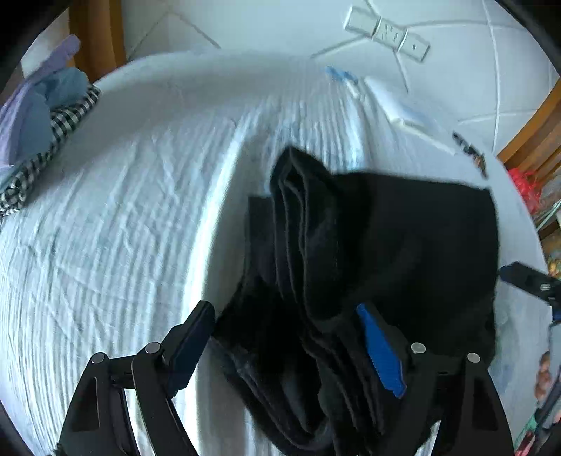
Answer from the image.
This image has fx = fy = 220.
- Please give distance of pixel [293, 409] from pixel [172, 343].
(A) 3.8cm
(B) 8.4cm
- B
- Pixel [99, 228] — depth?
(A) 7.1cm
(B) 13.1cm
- B
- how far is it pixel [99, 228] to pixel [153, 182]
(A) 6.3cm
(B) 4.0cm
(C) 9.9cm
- A
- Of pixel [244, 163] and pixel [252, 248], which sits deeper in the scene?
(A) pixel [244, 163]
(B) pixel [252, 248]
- A
